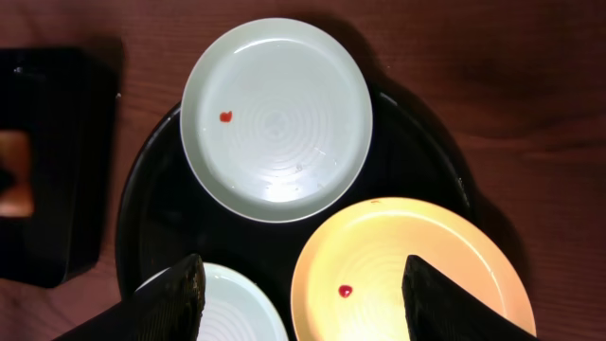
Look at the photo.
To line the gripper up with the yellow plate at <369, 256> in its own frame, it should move 62 millimeters to the right and 116 millimeters down.
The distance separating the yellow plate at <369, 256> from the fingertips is 198 millimeters.
